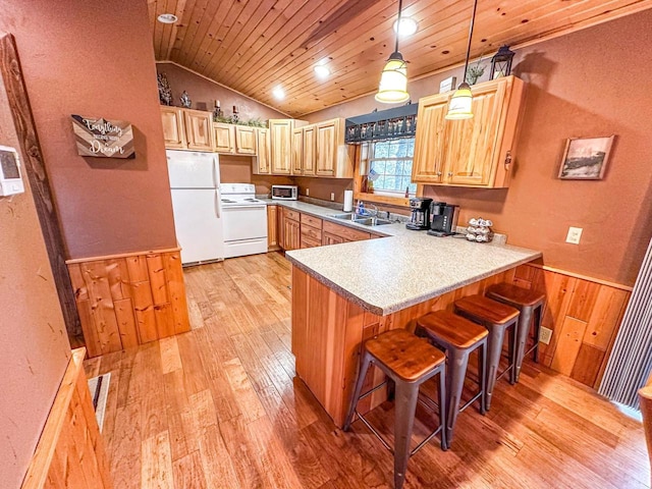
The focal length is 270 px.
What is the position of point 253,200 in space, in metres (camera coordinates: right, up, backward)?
(-1.32, 0.80, -4.88)

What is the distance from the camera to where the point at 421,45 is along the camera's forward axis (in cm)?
232

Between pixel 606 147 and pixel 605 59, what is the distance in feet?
1.78

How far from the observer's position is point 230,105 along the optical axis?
479cm

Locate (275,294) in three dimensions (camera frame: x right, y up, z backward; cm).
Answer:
(-61, -61, -325)

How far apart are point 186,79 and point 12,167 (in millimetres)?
4683

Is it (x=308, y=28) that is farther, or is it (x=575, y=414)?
(x=308, y=28)

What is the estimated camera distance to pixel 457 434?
5.22ft

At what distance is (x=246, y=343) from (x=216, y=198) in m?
2.44

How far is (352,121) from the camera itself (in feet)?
11.8

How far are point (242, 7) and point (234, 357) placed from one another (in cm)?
304

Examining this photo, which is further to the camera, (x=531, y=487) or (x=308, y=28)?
(x=308, y=28)

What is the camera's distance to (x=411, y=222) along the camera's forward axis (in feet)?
9.50

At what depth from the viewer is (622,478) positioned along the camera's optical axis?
1379 mm

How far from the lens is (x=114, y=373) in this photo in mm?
1978

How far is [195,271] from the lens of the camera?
3.94m

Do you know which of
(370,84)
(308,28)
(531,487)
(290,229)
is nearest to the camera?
(531,487)

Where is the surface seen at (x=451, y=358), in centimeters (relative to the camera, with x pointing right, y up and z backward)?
(66, -59, -141)

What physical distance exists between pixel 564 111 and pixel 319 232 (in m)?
2.71

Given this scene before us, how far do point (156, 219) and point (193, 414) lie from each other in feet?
4.79

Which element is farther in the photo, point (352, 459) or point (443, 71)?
point (443, 71)

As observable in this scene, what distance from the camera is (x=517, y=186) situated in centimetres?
221

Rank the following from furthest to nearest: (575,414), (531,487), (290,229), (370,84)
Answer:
1. (290,229)
2. (370,84)
3. (575,414)
4. (531,487)
